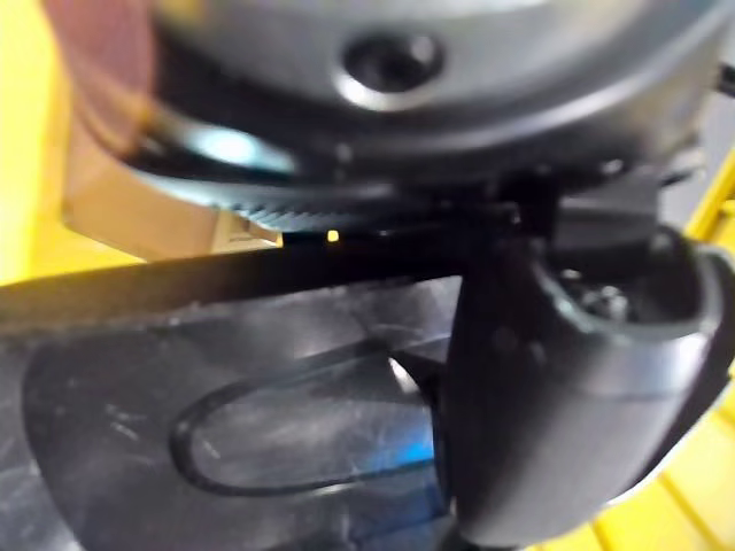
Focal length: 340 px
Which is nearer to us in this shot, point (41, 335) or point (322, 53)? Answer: Point (322, 53)
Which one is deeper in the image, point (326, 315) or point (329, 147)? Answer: Point (326, 315)
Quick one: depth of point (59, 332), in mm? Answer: 65 millimetres
